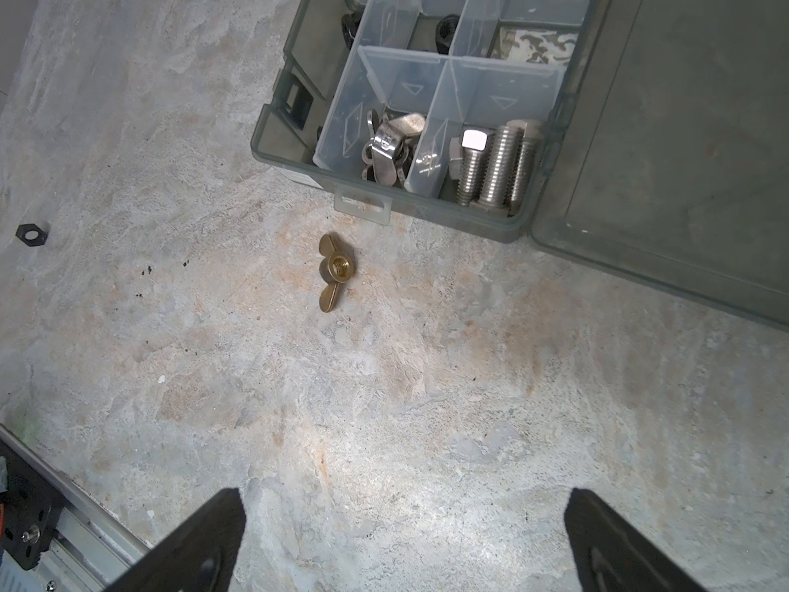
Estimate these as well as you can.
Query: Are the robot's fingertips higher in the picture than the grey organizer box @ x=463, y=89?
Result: No.
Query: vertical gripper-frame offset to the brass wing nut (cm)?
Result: 0.3 cm up.
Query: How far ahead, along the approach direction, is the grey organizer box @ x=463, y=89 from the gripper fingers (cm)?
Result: 18.3 cm.
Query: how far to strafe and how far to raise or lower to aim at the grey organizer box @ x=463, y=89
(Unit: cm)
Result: 4.0 cm right / 11.2 cm up.
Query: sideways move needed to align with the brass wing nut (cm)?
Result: 4.7 cm left.
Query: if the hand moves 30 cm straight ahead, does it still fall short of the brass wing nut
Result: No.
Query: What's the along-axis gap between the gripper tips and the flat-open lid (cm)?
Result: 14.1 cm.
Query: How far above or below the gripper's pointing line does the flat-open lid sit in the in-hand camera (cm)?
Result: 6.3 cm up.
